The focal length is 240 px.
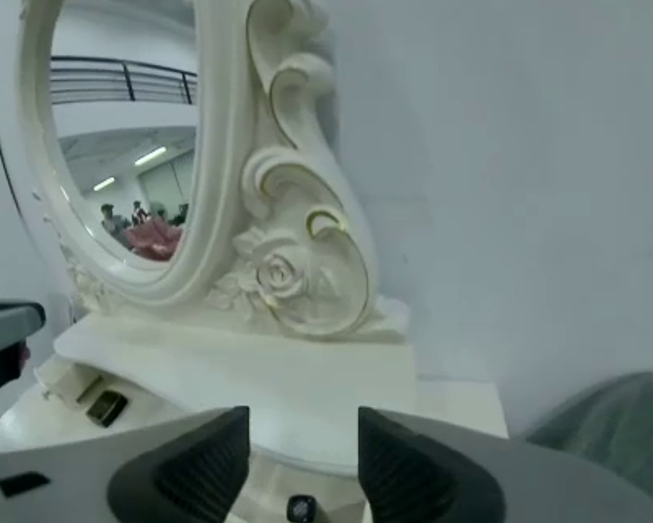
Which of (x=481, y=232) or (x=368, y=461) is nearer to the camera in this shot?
(x=368, y=461)

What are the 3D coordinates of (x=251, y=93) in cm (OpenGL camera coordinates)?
(-5.6, 13.5, -17.4)

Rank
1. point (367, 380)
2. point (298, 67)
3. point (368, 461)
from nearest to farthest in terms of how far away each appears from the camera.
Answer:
point (368, 461)
point (298, 67)
point (367, 380)

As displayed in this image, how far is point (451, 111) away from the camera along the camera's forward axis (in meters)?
0.177

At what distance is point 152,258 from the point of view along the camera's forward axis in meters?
0.352

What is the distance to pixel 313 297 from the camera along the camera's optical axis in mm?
239

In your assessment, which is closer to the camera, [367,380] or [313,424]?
[313,424]

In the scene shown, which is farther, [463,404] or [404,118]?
[463,404]

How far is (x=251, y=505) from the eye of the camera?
0.180m

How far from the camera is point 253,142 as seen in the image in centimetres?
19.4

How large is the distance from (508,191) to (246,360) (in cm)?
31.5

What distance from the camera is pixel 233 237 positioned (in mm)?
243

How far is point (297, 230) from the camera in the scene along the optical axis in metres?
0.225

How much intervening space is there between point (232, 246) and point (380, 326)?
0.175m

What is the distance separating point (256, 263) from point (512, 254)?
0.244 metres

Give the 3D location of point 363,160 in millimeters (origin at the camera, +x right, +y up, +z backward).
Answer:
(34, 89, -213)

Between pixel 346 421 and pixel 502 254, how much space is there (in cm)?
20.6

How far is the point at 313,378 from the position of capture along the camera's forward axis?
0.229 meters

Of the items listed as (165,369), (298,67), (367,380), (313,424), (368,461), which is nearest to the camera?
(368,461)

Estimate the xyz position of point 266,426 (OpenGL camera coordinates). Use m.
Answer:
(-0.052, -0.146, -0.185)

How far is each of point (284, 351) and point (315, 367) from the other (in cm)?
4.7

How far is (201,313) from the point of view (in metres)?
0.317

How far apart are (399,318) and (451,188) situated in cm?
13.0
